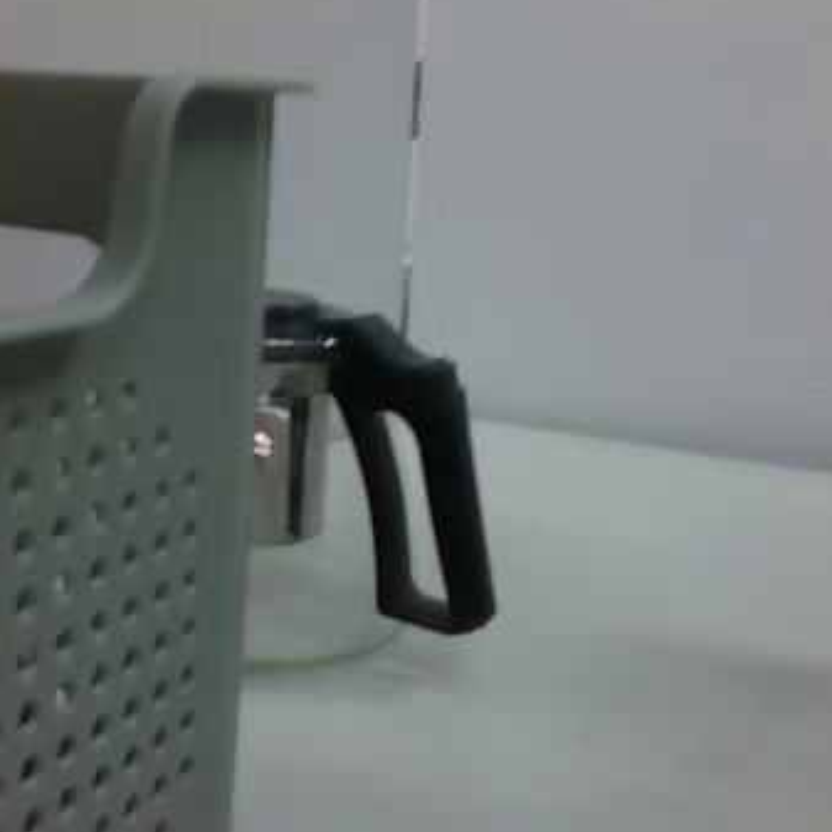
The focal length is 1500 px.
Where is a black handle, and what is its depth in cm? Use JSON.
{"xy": [378, 374], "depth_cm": 48.3}
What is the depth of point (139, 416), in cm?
26.9
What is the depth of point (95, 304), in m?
0.239
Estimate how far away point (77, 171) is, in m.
0.348
